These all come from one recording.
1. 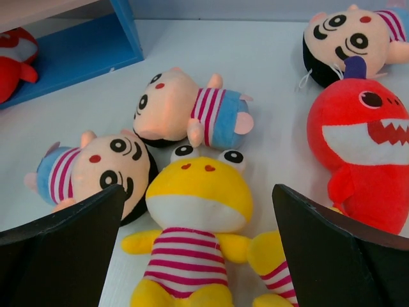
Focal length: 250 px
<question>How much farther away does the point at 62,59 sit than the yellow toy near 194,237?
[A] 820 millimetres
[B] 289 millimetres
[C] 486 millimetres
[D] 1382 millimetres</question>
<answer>[B] 289 millimetres</answer>
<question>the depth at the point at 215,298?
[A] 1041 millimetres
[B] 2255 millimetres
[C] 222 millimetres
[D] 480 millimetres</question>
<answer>[C] 222 millimetres</answer>
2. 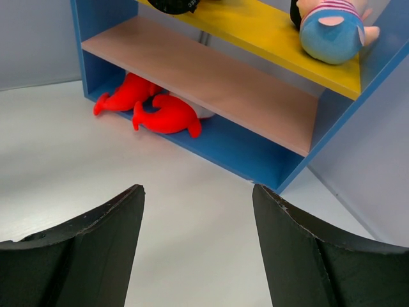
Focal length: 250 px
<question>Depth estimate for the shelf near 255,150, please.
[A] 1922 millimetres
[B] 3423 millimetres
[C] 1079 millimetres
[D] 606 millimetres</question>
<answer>[D] 606 millimetres</answer>
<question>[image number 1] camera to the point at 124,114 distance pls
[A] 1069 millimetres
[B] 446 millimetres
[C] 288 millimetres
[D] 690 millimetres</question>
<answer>[B] 446 millimetres</answer>
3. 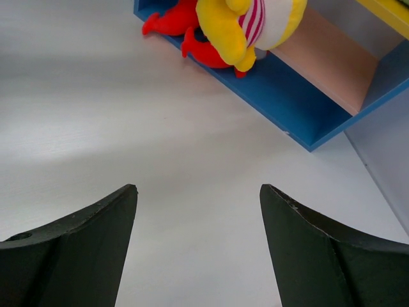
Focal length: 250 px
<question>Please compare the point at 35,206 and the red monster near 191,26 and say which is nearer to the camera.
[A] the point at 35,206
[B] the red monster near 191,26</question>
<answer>[A] the point at 35,206</answer>
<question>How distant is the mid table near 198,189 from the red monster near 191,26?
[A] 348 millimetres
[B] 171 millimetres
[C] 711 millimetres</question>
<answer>[A] 348 millimetres</answer>
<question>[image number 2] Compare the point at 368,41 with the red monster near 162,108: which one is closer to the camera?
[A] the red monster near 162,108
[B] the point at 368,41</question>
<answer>[B] the point at 368,41</answer>
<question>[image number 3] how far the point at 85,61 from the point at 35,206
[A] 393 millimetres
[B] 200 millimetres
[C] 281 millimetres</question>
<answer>[C] 281 millimetres</answer>
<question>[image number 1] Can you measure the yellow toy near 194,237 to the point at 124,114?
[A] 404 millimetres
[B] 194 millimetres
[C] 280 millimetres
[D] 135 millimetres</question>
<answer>[C] 280 millimetres</answer>
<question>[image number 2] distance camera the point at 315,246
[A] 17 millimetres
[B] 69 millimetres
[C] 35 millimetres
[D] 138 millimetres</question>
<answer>[B] 69 millimetres</answer>
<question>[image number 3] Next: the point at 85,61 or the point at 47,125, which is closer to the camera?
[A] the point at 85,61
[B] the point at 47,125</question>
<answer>[B] the point at 47,125</answer>
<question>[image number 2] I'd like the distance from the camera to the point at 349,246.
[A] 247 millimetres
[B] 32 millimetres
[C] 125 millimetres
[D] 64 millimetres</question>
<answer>[D] 64 millimetres</answer>
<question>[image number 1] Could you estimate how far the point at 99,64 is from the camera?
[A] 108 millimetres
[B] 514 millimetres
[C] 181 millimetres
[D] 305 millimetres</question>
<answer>[B] 514 millimetres</answer>
